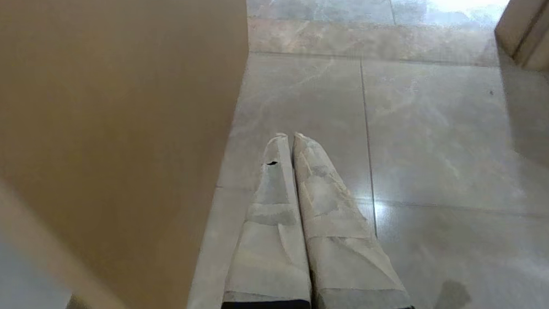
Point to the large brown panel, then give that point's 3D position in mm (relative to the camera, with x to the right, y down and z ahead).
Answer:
(70, 125), at (-174, -25, 300)

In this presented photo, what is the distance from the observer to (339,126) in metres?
1.07

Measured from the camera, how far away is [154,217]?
0.50 meters

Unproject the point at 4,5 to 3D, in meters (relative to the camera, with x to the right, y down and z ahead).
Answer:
(-0.173, -0.095, 0.224)

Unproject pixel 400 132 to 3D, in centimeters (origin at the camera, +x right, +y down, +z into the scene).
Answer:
(36.1, -6.2, 105.8)

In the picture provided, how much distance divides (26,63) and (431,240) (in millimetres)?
831

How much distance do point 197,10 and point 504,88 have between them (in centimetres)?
103.8

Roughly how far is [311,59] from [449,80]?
0.46 m

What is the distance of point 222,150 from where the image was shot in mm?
965

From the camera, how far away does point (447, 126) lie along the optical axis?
1.08m

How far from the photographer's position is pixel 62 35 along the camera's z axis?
28.2 cm

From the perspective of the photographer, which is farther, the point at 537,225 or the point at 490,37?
the point at 490,37

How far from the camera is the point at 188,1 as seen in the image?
0.59m

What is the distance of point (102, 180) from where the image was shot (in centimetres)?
35.6

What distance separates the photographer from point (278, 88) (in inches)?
46.66

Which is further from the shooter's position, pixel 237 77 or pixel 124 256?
pixel 237 77

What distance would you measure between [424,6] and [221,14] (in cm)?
107.5

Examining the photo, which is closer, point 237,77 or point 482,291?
point 482,291
